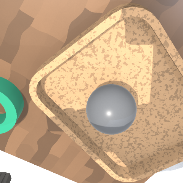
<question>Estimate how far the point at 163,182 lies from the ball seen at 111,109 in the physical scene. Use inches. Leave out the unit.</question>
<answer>5.9</answer>
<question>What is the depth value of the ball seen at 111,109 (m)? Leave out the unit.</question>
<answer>0.152</answer>
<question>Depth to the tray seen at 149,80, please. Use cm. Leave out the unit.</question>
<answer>18.0</answer>
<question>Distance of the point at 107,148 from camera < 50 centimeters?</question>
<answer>yep</answer>
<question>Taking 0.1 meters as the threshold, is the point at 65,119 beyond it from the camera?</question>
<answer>yep</answer>
